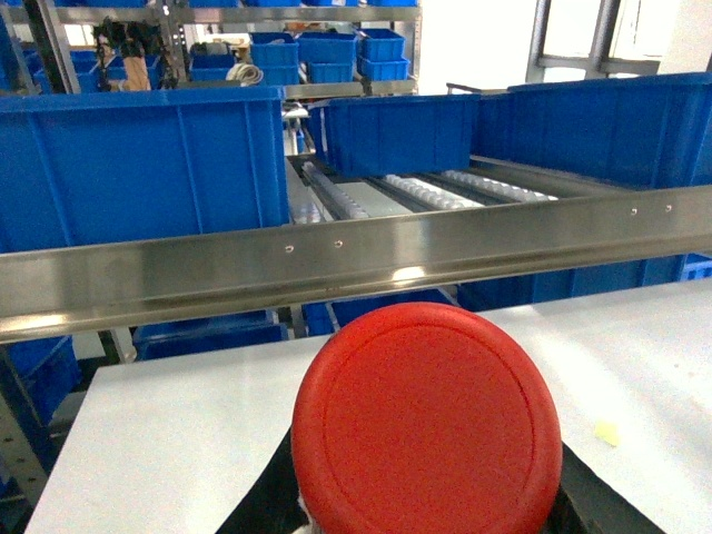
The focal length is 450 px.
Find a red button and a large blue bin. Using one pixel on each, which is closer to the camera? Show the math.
Red button: at (429, 428), depth: about 6.5 cm
Large blue bin: at (134, 167), depth: about 46.4 cm
Depths: 6.5 < 46.4
Closer to the camera: red button
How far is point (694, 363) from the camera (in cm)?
57.2
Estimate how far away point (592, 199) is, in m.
0.588
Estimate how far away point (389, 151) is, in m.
0.993
